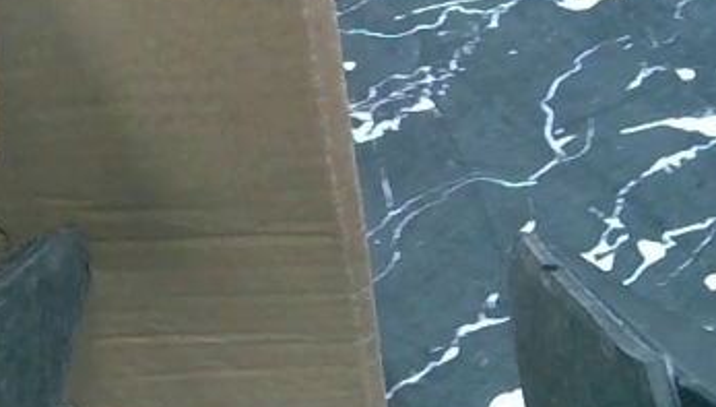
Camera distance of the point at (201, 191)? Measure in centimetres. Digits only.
13.9
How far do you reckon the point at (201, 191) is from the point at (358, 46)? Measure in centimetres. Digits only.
22.8
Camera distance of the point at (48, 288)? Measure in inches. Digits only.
5.2
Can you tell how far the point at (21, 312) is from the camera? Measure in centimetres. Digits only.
12.0
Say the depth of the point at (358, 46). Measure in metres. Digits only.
0.357
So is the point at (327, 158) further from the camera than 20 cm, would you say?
no
